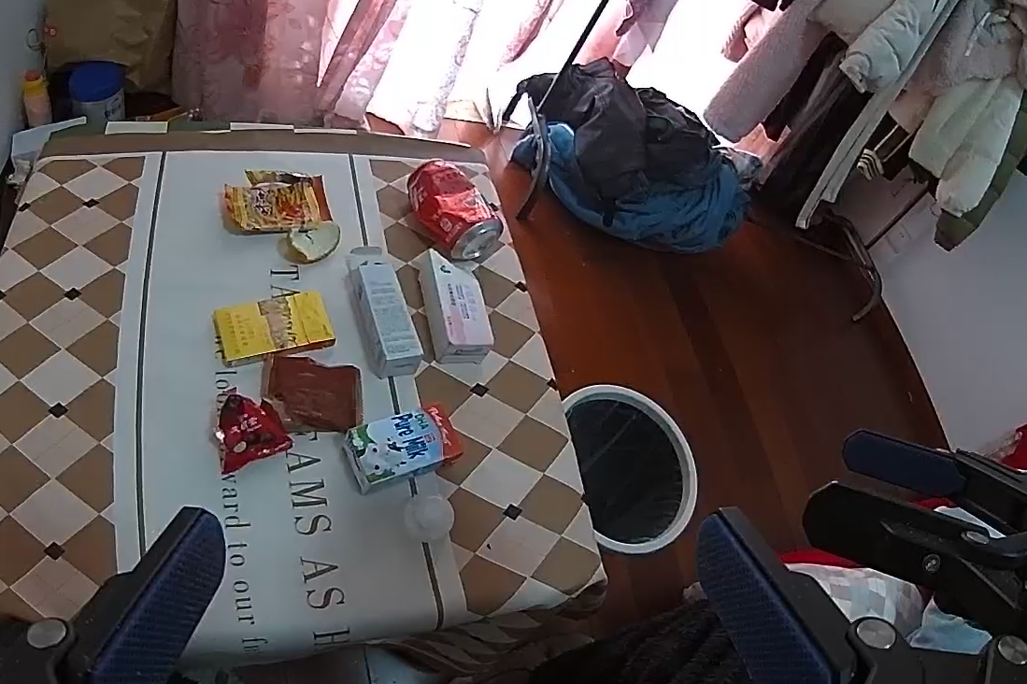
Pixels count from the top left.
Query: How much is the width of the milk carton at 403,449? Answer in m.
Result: 0.051 meters
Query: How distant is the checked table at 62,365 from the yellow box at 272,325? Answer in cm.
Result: 20.1 centimeters
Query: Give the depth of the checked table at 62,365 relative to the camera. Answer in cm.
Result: 41.7 centimeters
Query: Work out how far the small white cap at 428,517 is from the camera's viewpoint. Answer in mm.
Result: 442 millimeters
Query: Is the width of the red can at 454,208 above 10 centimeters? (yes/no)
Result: no
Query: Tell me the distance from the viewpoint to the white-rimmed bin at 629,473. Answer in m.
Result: 0.900 meters
